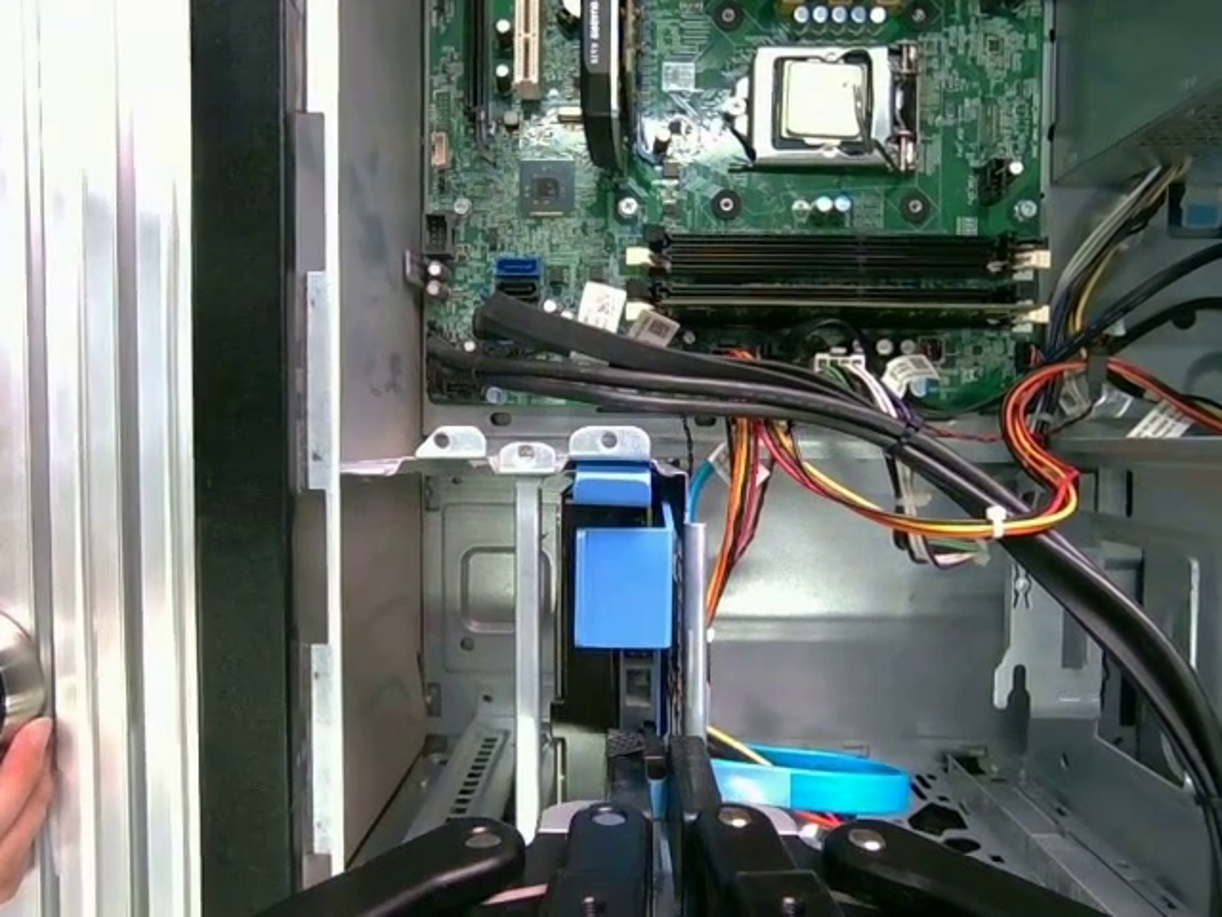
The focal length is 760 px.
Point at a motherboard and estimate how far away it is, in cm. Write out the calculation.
Position in the image: (676, 172)
Edges: (428, 203), (1041, 203)
Span in the image = 1041 - 428 = 613 px
Physical span: about 24.5 cm
Depth = focal length * physical span / span in the image = 760 * 24.5 / 613 = 30.4 cm
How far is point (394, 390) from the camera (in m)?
0.268
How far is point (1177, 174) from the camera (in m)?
0.284
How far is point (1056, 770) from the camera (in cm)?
28.9
